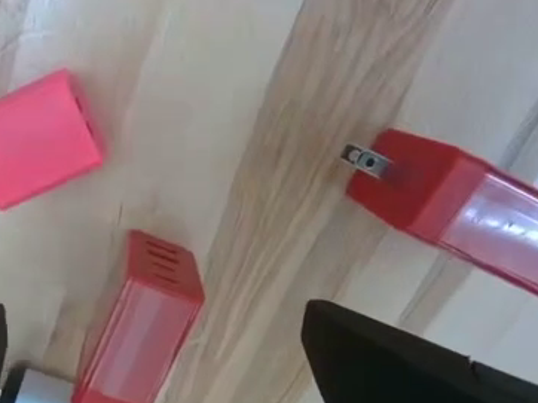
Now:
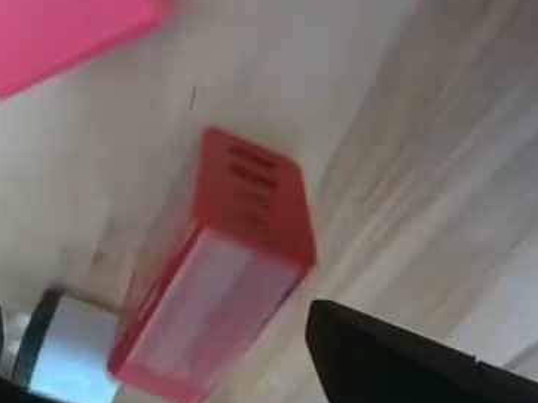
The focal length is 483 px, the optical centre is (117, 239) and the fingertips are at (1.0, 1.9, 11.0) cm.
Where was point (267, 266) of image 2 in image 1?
[175, 303]
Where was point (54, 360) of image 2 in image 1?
out of view
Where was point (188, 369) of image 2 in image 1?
[131, 390]
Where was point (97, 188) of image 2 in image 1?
[55, 279]
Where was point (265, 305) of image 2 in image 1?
[177, 329]
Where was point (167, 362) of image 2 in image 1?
[116, 385]
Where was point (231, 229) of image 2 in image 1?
[151, 281]
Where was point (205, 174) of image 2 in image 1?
[132, 254]
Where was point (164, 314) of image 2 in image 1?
[114, 344]
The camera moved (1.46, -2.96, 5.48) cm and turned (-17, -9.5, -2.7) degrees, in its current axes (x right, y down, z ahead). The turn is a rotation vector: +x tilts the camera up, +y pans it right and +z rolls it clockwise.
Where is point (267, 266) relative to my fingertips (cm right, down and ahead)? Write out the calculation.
In image 1: (175, 303)
Lens distortion: small
Corrected for the turn = (175, 303) rotated by (17, 9.5, 2.7) degrees = (260, 163)
Parallax in y = 163 - 266 = -103 px
Pixels from centre = 163 - 239 = -76 px
Depth = (focal length × move down - pixels from centre × move ahead) / parallax = (483 × (-2.96) - (-76) × 5.48) / (-103) = (-1429.68 - (-416.48)) / (-103) = -1013.2 / (-103) = 9.8 cm
Right of the camera = (x - centre x) × depth / focal length = (267 - 117) × 9.8 / 483 = 3.0 cm
Down from the camera = (y - centre y) × depth / focal length = (266 - 239) × 9.8 / 483 = 0.5 cm
From the fingertips = (right, down, depth) - fingertips = (3.0, 0.5, 9.8) - (1.0, 1.9, 11.0) = (2.0, -1.4, -1.2) cm
Between the fingers? maybe
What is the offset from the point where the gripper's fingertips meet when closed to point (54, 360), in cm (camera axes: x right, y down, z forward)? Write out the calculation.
In image 1: out of view, so can't triangulate
Depth by eye ≈ 16.1 cm
Right of the camera = (x - centre x) × depth / focal length = (54 - 117) × 16.1 / 483 = -2.1 cm
Down from the camera = (y - centre y) × depth / focal length = (360 - 239) × 16.1 / 483 = 4.0 cm
From the fingertips = (right, down, depth) - fingertips = (-2.1, 4.0, 16.1) - (1.0, 1.9, 11.0) = (-3.1, 2.1, 5.1) cm
Between the fingers? no
